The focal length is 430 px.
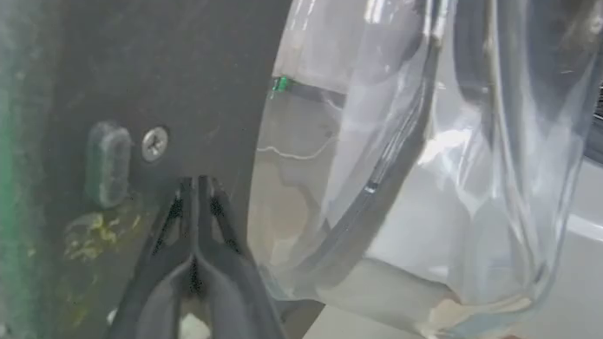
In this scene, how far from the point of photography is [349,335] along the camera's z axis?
650 mm

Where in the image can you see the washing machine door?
(3, 37)

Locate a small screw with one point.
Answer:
(154, 143)

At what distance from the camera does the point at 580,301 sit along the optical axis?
1.906ft

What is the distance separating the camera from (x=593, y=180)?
1.700 feet

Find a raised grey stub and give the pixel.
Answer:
(108, 163)

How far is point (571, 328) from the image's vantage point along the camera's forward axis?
0.610 metres
